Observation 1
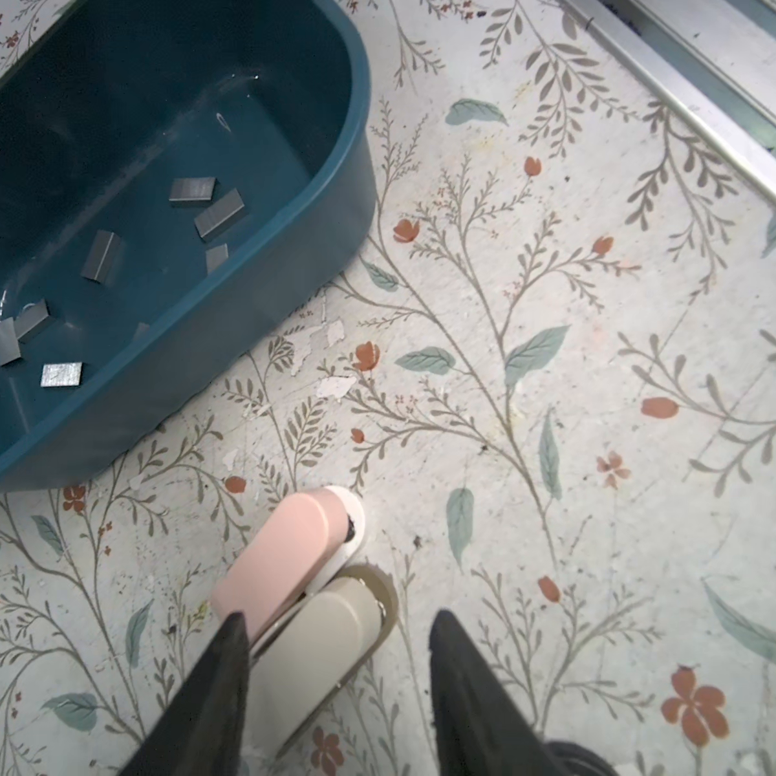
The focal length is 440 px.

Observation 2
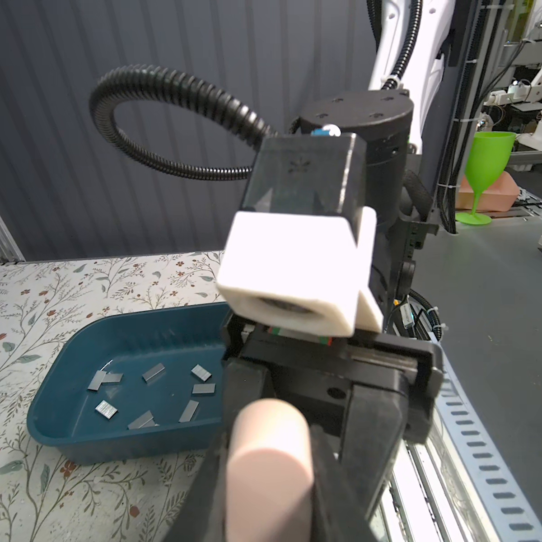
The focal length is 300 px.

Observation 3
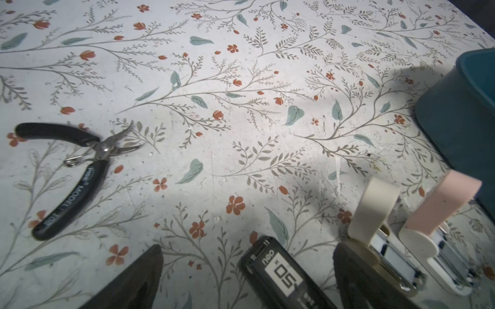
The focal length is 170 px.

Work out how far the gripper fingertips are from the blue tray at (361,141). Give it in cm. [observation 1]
About 13.4 cm.

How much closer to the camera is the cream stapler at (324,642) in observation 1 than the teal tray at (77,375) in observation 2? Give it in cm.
24.2 cm.

